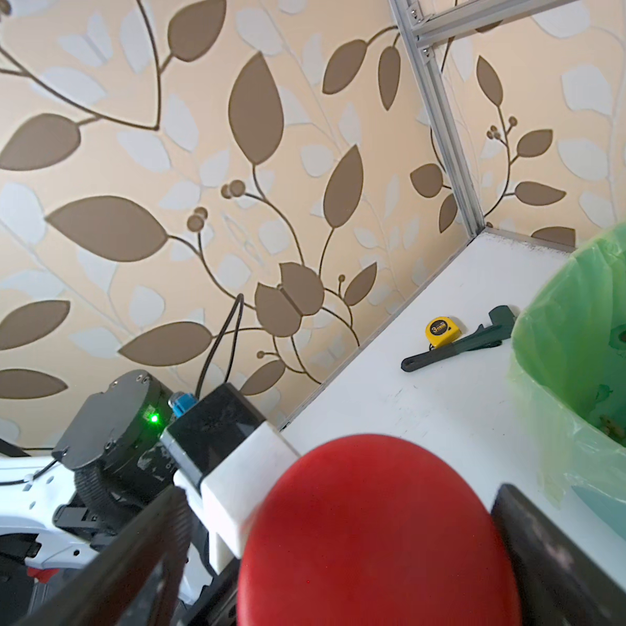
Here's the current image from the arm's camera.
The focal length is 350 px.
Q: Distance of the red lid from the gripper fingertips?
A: Around 1.6 cm.
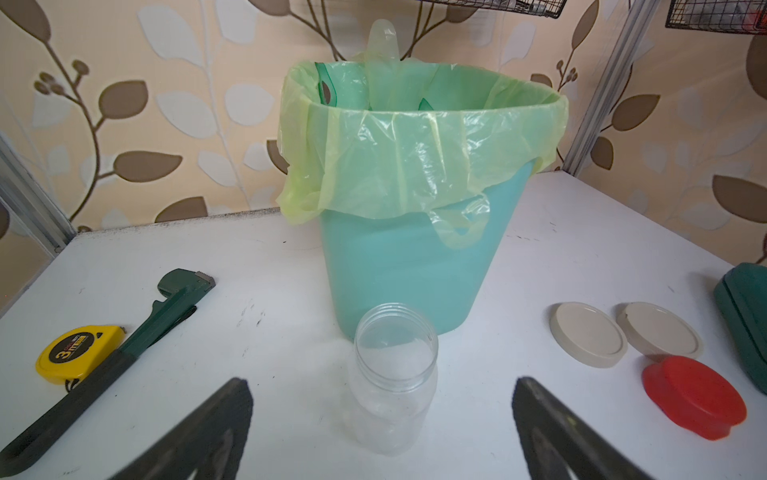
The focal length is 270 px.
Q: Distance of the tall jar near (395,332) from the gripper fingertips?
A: Around 11.4 cm.
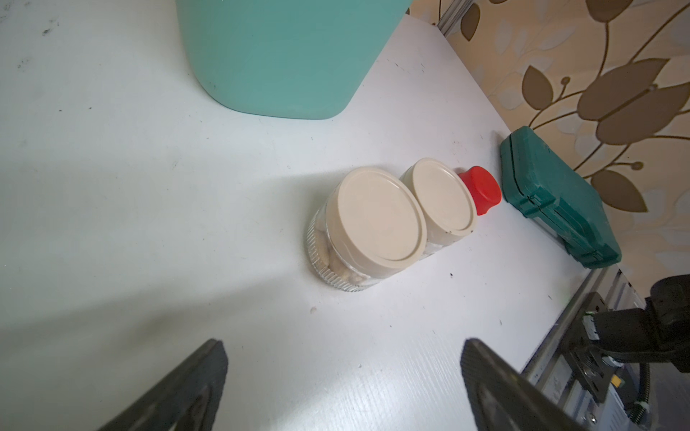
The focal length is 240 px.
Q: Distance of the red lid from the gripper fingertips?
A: Around 34.3 cm.
